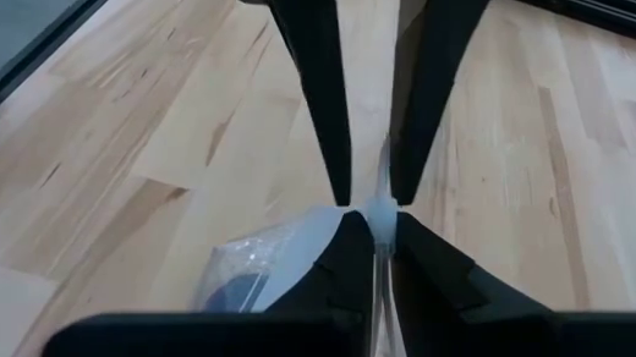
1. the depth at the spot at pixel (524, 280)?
Around 10.4 in
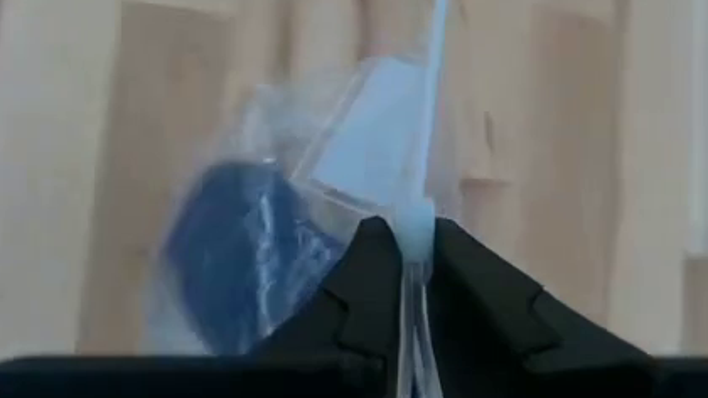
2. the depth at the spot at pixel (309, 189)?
Around 9.0 in
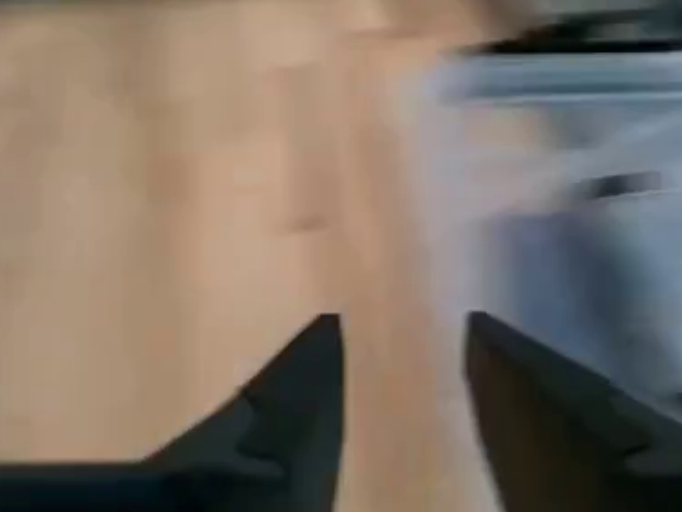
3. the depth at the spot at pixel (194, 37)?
Around 20.3 in
